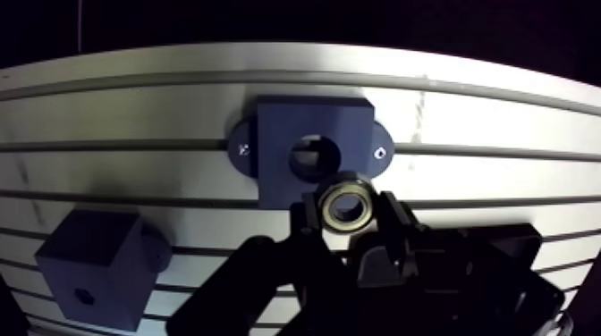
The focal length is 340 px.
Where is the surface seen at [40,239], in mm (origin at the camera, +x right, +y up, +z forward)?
(-261, -72, 290)

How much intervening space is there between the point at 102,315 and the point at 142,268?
5.6cm

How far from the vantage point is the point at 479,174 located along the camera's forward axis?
259mm

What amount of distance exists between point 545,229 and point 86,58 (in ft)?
1.504

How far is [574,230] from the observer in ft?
0.960

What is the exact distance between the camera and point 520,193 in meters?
0.268

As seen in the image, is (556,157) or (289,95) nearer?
(289,95)

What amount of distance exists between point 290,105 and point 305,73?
3.5 centimetres

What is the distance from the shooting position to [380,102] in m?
0.233

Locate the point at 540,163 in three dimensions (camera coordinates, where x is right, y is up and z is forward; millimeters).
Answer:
(234, 8, 254)

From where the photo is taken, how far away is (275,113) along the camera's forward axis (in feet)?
0.695

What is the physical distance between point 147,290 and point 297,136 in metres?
0.192

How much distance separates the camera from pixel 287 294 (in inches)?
12.40

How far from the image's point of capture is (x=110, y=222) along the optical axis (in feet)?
0.846

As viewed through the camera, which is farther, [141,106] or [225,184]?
[225,184]

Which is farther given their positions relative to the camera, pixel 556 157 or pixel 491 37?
pixel 556 157

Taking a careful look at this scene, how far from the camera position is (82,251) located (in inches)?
8.73
